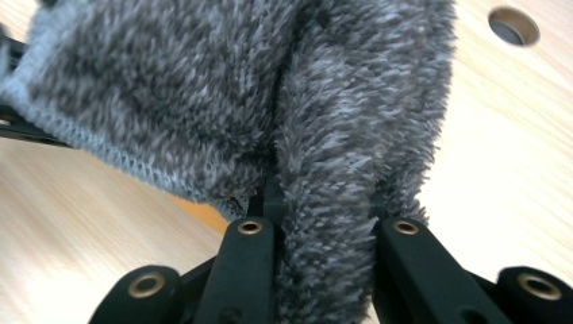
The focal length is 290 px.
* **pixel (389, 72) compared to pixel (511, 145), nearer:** Pixel (389, 72)
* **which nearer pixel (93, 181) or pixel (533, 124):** Pixel (93, 181)
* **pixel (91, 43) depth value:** 7 centimetres
